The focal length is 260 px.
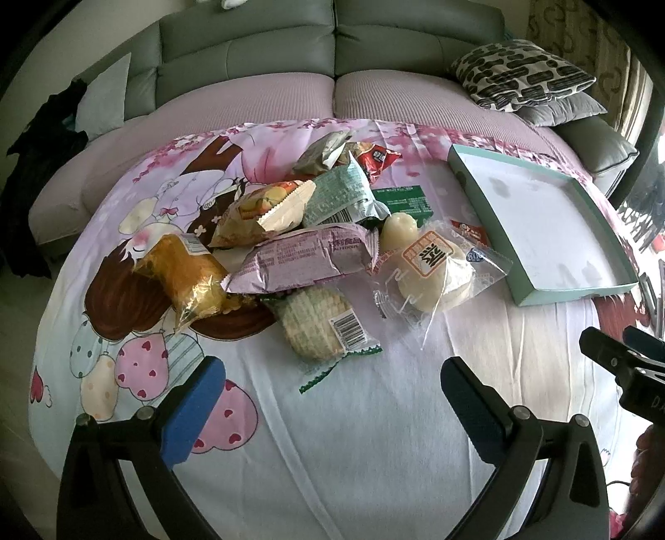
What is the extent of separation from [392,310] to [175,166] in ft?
1.24

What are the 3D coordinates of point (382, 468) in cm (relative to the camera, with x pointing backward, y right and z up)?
(-13.3, 3.3, -11.9)

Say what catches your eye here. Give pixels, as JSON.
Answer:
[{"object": "clear green-edged wrapper", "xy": [320, 327]}, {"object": "white floor", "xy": [12, 374]}, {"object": "grey-green sofa", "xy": [332, 45]}]

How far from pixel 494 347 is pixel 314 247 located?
0.532ft

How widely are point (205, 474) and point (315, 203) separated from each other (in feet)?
0.75

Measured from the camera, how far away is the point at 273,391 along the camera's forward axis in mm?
163

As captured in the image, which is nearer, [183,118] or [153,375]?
[153,375]

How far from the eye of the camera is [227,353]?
6.94 inches

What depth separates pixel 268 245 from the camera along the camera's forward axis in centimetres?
16.9

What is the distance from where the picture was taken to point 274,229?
6.63 inches

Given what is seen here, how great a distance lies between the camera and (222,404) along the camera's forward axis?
6.15 inches

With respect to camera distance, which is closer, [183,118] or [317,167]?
[317,167]

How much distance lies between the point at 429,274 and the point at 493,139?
1.446ft

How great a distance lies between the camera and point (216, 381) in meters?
0.10

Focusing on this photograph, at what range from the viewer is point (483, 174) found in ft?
0.96

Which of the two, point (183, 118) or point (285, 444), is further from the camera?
point (183, 118)

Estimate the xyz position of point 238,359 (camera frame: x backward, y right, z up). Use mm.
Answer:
(-174, -69, -54)

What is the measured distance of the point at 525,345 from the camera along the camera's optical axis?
170 mm
